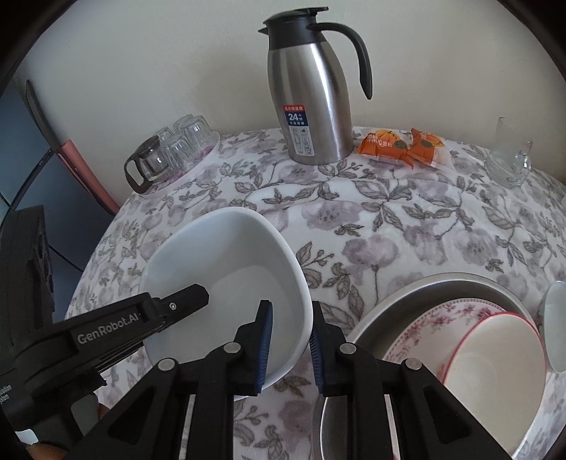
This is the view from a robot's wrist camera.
Relative to the camera, pixel (x=449, y=292) sits at a depth of 147mm.
Relative to the camera, pixel (x=203, y=392) sits at a depth of 52mm.
Relative to the camera, pixel (x=259, y=83) sits at a depth of 402mm.
Relative to the camera, pixel (x=223, y=87) sits at a depth of 420mm.
Relative to the camera, pixel (x=191, y=263) sits at a depth of 155mm.
Relative to the camera, pixel (x=398, y=310) sits at a depth of 154mm.
The depth of pixel (x=470, y=224) is 223mm.
